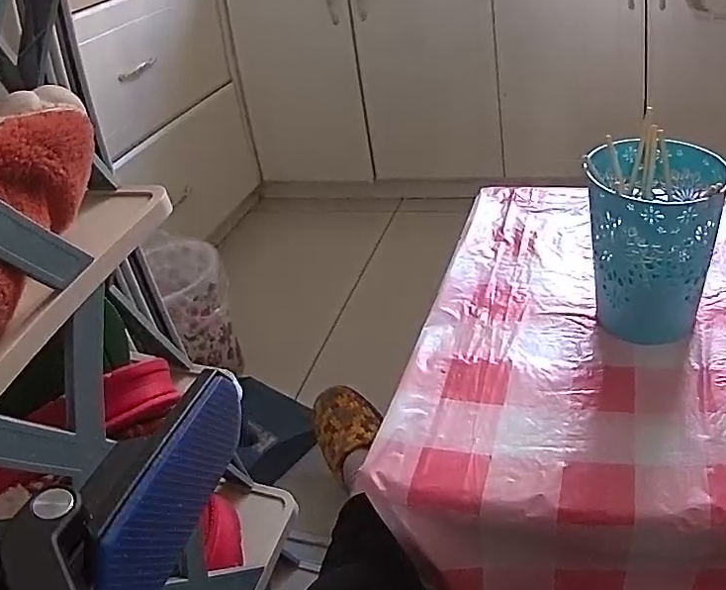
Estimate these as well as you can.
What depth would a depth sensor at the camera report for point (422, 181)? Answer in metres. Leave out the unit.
1.67
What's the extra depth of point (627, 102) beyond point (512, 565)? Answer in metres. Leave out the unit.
0.91
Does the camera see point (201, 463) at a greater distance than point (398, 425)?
No
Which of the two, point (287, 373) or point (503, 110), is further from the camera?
point (503, 110)
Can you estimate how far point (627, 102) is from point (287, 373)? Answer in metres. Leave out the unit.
1.02
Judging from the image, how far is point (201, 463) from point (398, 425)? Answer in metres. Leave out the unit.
0.40
